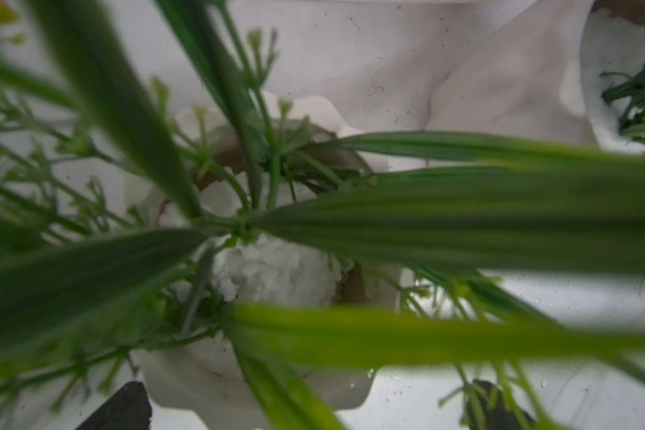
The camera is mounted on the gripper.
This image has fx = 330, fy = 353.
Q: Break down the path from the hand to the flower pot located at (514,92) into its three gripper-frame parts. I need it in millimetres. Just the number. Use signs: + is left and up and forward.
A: -80, 69, 66
